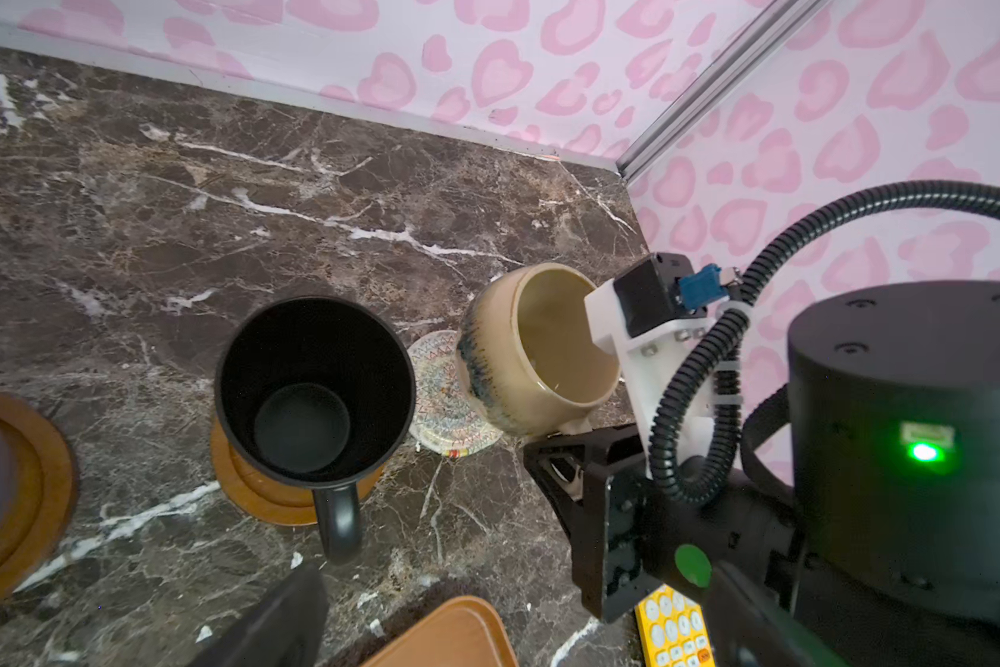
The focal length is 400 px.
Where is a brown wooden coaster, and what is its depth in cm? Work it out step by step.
Location: (266, 499)
Opposite edges: (211, 449), (307, 524)
Size in the image = sqrt((307 - 211)^2 + (524 - 449)^2) = 122 px
True size ≈ 7.1 cm
Depth = focal length * true size / size in the image = 400 * 7.1 / 122 = 23.3 cm
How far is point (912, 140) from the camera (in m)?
0.422
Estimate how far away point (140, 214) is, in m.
0.269
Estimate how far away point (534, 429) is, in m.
0.242
